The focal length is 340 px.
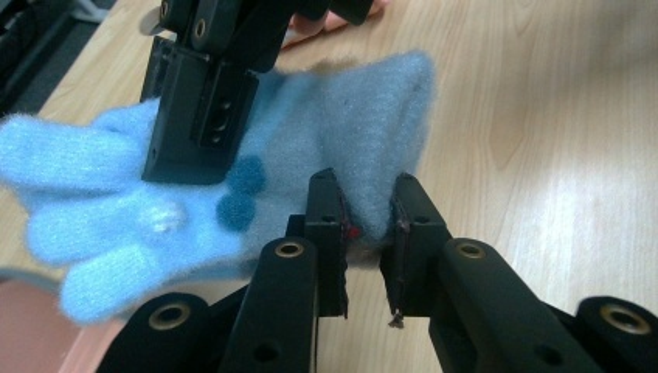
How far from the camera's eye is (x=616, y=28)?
0.261m

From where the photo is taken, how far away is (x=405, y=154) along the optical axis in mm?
96

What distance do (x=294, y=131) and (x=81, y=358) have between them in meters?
0.262

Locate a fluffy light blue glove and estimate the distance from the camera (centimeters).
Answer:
(349, 117), 9.4 centimeters

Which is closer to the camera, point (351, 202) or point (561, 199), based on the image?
point (351, 202)

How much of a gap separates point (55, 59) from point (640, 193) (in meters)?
1.877

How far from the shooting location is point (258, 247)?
0.092 m

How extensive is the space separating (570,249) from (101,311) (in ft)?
0.793

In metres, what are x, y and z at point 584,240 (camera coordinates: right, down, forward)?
(0.159, 0.033, 0.208)

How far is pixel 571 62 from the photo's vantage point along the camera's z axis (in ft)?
0.846

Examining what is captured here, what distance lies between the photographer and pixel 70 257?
0.093 m

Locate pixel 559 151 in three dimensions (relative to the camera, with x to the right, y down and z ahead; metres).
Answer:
(0.161, -0.025, 0.233)

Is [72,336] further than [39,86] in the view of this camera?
No

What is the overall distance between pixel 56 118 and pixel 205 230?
392 millimetres

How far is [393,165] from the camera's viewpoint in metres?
0.092

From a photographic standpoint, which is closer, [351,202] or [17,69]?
[351,202]

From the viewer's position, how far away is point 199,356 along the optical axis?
0.167 feet

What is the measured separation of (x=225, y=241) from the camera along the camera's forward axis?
0.304 ft
